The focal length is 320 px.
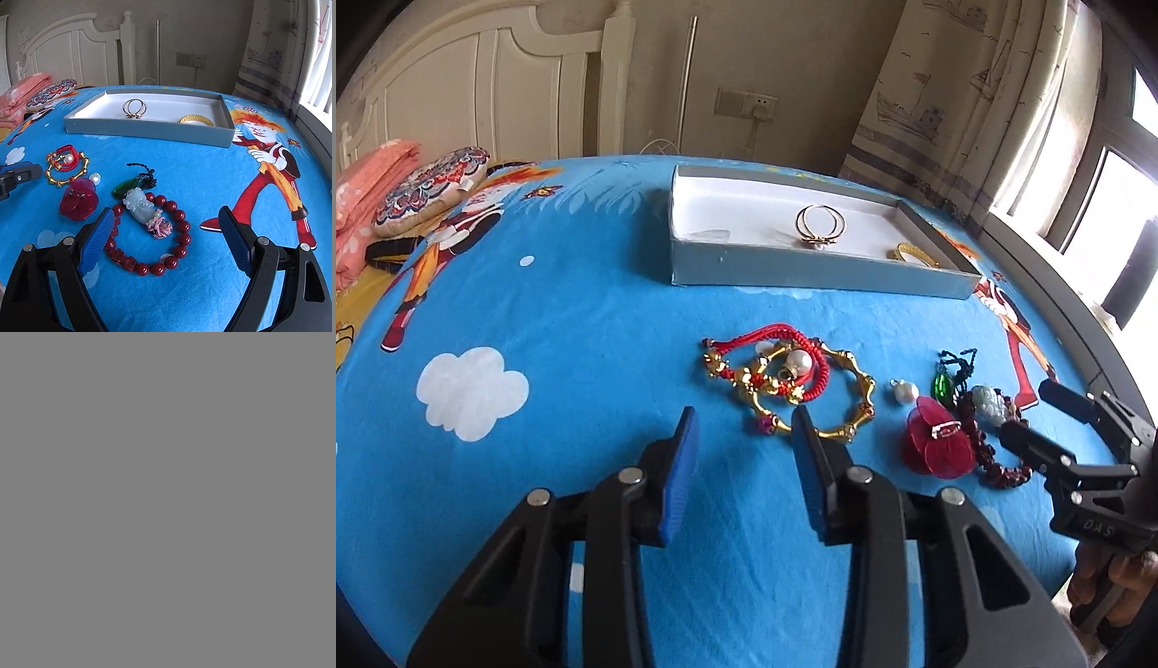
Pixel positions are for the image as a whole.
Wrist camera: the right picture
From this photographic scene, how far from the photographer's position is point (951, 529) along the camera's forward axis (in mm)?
51

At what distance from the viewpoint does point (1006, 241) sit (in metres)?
0.38

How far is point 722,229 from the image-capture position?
0.26 meters

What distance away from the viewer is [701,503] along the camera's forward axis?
114mm

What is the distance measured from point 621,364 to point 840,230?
0.820ft

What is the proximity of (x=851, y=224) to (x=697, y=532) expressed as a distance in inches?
12.80

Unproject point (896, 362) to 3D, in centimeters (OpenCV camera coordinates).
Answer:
(9.7, 1.5, 18.8)

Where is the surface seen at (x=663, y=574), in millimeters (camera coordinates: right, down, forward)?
(-31, 88, 91)

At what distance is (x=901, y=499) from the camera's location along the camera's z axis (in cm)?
6.2

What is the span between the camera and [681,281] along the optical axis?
19.7cm

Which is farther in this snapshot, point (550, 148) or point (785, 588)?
point (550, 148)

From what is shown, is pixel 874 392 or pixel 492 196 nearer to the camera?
pixel 874 392

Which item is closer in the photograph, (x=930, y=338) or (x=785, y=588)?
(x=785, y=588)

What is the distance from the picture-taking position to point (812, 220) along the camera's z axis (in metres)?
0.30

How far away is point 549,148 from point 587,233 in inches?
31.17

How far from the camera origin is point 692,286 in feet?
0.67

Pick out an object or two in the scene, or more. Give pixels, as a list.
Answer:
- red cord bracelet (778, 360)
- gold bamboo-style bangle (823, 400)

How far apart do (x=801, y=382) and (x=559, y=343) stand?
0.435ft
